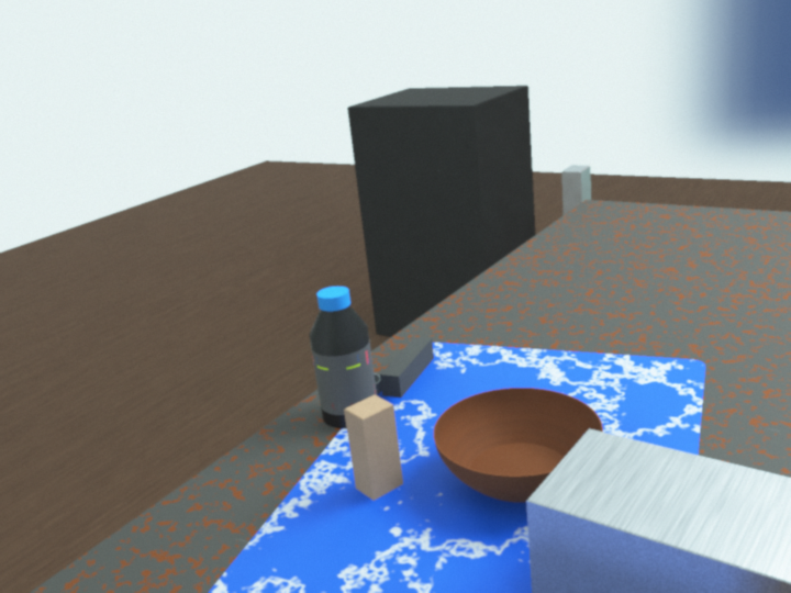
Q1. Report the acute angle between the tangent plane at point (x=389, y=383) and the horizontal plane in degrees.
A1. 90 deg

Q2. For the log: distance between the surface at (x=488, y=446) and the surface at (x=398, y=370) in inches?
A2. 6 in

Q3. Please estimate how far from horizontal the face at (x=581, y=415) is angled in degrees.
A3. 71 deg

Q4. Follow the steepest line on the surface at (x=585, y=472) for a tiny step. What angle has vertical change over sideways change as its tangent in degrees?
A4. 0 deg

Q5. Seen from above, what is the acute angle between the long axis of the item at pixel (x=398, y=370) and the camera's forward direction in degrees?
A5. 26 deg

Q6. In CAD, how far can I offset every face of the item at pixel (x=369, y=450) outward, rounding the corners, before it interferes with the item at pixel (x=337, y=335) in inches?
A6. 3 in

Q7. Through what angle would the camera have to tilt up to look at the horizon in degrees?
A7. 21 deg

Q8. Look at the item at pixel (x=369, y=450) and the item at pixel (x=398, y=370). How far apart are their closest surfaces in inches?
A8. 5 in

